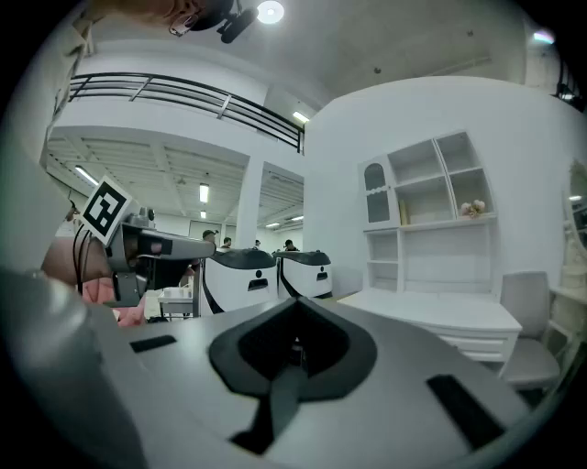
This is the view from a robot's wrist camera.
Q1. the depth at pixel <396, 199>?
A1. ~0.91 meters.

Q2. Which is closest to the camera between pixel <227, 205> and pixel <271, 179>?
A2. Pixel <271, 179>.

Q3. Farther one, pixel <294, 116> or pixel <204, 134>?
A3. Pixel <294, 116>.

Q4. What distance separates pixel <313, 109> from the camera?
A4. ~3.27 meters.

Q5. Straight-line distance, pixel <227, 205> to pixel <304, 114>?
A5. ~3.83 meters.

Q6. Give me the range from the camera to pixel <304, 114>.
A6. ~3.58 meters.

